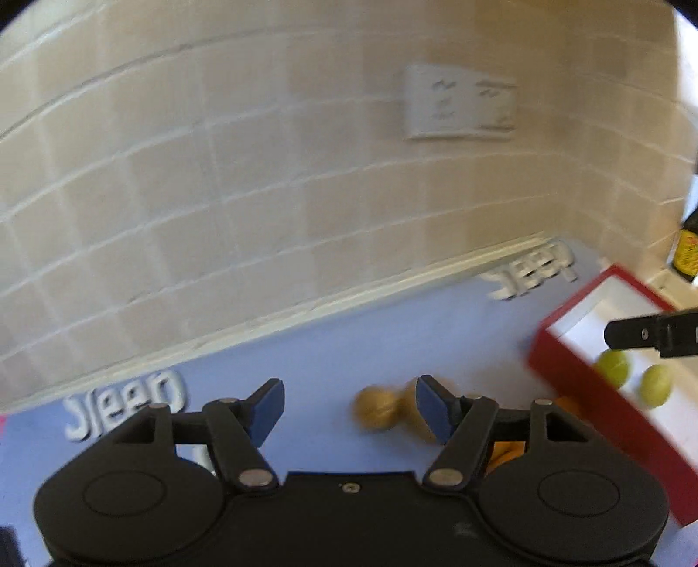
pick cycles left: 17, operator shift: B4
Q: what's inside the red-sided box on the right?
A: Two round green items are in the box.
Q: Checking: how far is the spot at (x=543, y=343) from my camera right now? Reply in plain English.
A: The distance from the camera to the spot at (x=543, y=343) is 286 millimeters.
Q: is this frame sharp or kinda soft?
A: It's fairly soft, with the wall and the objects looking a bit blurry.
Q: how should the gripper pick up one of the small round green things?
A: gently, with a light squeeze
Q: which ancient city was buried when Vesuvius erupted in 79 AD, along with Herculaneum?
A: Pompeii
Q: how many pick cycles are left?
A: 17 cycles
